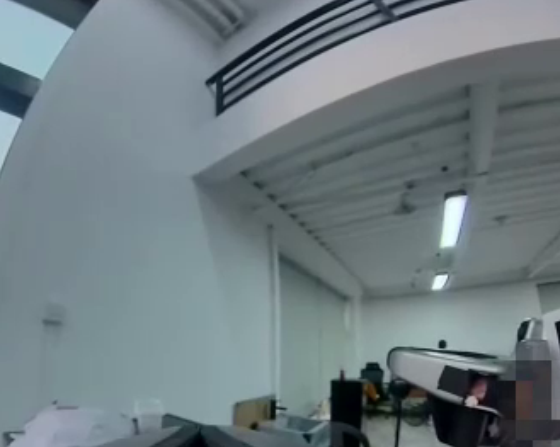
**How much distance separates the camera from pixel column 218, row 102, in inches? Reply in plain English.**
Pixel column 218, row 102 is at a depth of 94.3in.

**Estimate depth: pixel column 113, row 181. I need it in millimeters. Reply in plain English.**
The range from the camera to pixel column 113, row 181 is 1277mm.

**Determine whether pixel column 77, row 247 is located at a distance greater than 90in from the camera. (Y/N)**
N

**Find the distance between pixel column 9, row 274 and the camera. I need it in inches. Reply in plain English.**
In this image, the depth of pixel column 9, row 274 is roughly 25.8in.

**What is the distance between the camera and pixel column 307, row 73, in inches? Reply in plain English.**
From the viewpoint of this photo, pixel column 307, row 73 is 67.1in away.

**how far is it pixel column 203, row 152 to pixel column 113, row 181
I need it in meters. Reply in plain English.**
The real-world distance between pixel column 203, row 152 and pixel column 113, row 181 is approximately 0.824m.

